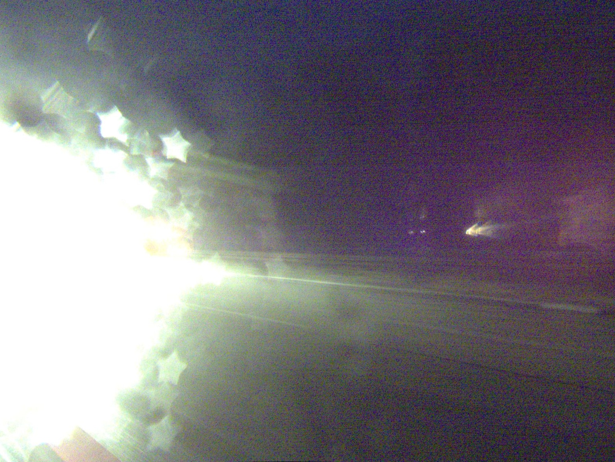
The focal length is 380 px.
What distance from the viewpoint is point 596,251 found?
9.65 meters

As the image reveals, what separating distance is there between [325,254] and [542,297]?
21.8 feet

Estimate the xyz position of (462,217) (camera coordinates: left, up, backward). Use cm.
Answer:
(-1207, 101, -3053)

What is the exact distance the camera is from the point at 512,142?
103 ft

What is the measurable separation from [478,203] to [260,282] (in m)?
25.3

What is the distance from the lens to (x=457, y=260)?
31.1ft

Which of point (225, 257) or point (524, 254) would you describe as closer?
point (524, 254)

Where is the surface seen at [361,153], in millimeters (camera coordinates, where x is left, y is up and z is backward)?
(-5341, 7496, -38712)

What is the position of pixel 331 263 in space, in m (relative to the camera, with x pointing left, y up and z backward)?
(-0.74, -0.97, -11.88)

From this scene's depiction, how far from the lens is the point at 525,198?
99.1 feet

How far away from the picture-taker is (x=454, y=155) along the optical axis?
30915mm

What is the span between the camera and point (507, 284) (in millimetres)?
8852

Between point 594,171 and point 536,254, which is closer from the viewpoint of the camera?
point 536,254

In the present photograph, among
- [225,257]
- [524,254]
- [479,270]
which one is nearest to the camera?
[524,254]

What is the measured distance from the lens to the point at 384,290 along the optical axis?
32.9ft

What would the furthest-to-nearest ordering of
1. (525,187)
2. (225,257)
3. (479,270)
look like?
1. (525,187)
2. (225,257)
3. (479,270)

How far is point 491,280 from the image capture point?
9.22 metres

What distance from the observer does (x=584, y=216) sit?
27.8 meters

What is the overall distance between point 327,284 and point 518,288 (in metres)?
4.80

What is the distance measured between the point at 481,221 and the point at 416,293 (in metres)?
24.2

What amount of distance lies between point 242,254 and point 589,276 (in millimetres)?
10336

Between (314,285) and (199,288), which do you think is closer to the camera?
(199,288)

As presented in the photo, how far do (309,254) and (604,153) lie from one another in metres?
31.4
